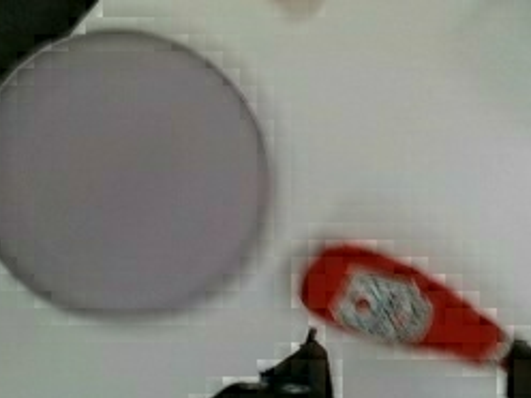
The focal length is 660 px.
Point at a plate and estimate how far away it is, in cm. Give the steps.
Position in the image: (120, 170)
Endpoints: (120, 31), (120, 311)
Apparent size = 311 - 31 = 280 px
Real size: about 22.1 cm
Distance = focal length * real size / apparent size = 660 * 22.1 / 280 = 52.1 cm
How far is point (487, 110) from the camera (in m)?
0.567
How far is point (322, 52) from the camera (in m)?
0.563
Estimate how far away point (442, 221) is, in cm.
56.3
